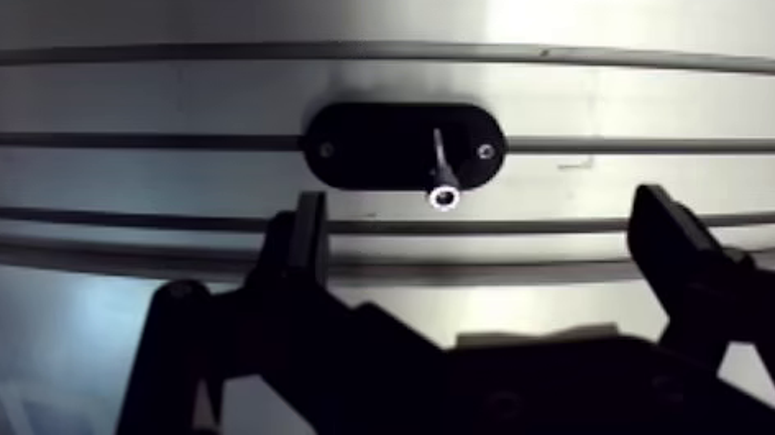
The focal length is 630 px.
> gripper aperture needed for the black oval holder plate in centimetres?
It measures about 4.5 cm.
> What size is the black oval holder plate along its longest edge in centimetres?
Around 10.4 cm long.
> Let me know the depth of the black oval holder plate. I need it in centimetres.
I'd estimate 32.0 cm.
